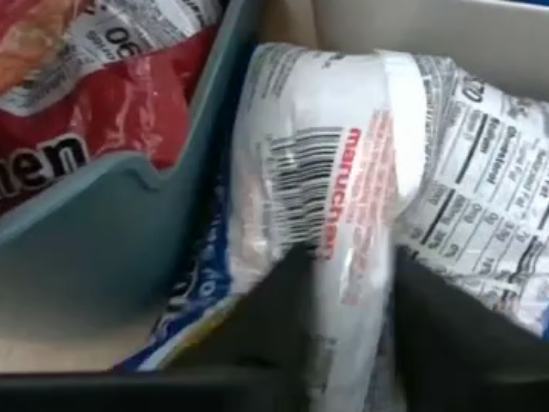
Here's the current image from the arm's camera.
the depth at the blue-white noodle packet at (421,167), in m?
Around 0.098 metres.
the depth at the spot at pixel (435,285), in m?
Around 0.083 metres.
the depth at the spot at pixel (357,132), in m?
Around 0.099 metres.
the depth at the spot at pixel (179,403), in m?
Around 0.036 metres.
the depth at the spot at pixel (402,261), in m?
Around 0.095 metres.
the depth at the spot at pixel (409,268), in m?
Around 0.092 metres.
which one is more distant the spot at pixel (262,322) or the spot at pixel (127,408)
The spot at pixel (262,322).
Measure the straight-line distance from the blue-white noodle packet at (421,167) to the spot at pixel (409,268). I need it in m.
Around 0.021 metres.
